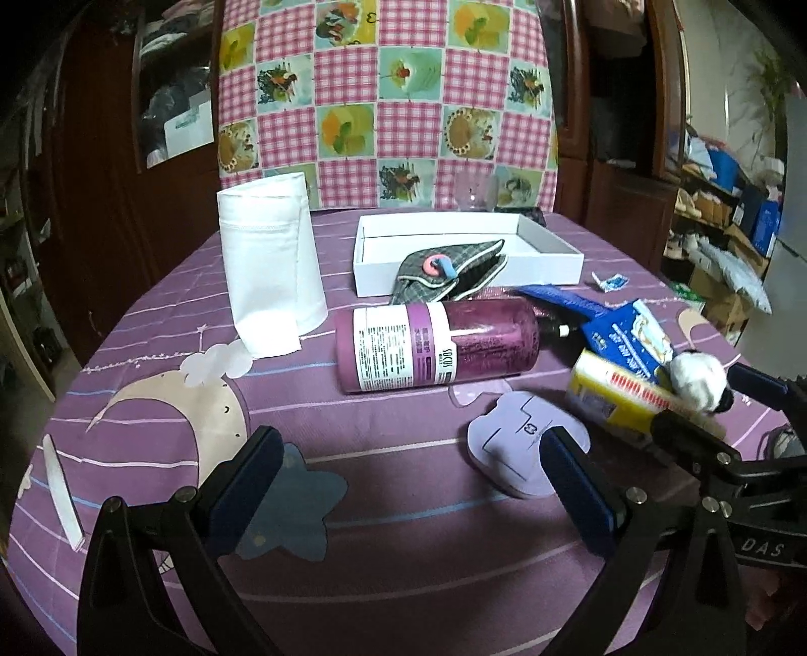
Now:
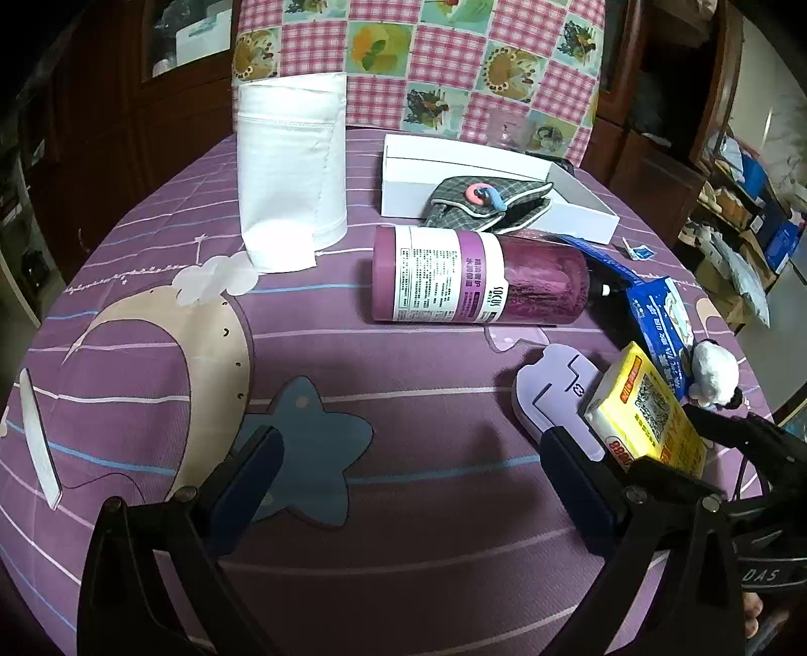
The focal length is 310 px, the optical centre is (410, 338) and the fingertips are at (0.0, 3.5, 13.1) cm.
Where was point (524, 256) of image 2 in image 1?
[470, 317]
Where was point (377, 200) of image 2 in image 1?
[352, 282]
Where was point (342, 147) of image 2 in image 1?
[310, 240]
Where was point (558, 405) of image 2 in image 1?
[510, 446]
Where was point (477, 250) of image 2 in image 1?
[424, 320]
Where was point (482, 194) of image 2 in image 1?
[437, 265]
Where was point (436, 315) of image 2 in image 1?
[397, 381]
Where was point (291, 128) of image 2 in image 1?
[261, 231]
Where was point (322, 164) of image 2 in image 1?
[294, 259]
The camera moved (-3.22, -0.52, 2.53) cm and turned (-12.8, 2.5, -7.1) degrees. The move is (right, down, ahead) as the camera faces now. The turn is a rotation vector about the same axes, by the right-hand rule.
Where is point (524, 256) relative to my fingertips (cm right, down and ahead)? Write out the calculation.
Match in image 1: (470, 317)
Lens distortion: too large to triangulate
Depth by eye ~ 16.5 cm
Right of the camera ~ 6.6 cm
Down from the camera ~ -4.7 cm
Offset = (right, down, depth) - fingertips = (6.6, -4.7, 16.5) - (0.0, 3.5, 13.1) = (6.6, -8.2, 3.4) cm
Between the fingers? no
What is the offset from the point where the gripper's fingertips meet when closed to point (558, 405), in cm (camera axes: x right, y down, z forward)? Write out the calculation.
Match in image 1: (510, 446)
Lens distortion: too large to triangulate
Depth by eye ~ 13.9 cm
Right of the camera ~ 7.4 cm
Down from the camera ~ 3.3 cm
Offset = (right, down, depth) - fingertips = (7.4, 3.3, 13.9) - (0.0, 3.5, 13.1) = (7.4, -0.2, 0.8) cm
Between the fingers? no
